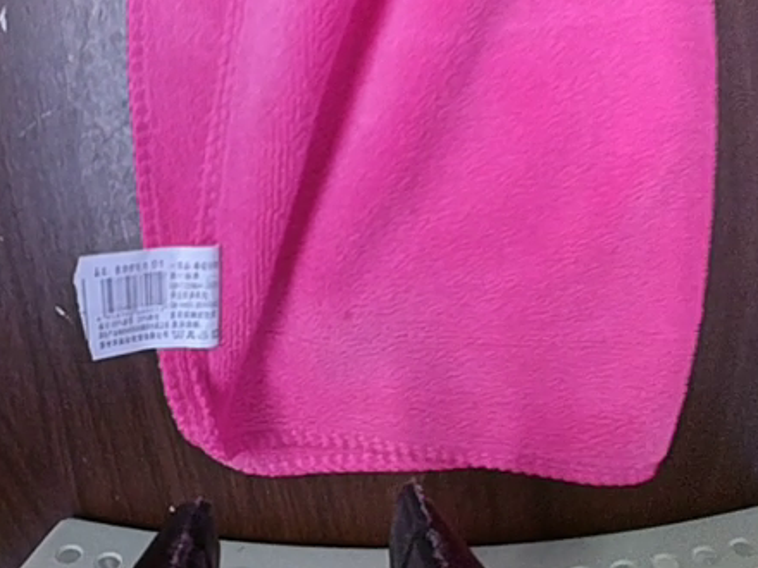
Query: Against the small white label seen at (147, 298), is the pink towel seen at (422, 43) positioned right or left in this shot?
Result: Right
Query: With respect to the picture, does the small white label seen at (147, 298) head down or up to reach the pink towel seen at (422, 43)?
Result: Up
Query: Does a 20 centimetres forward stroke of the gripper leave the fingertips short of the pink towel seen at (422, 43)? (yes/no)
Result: No
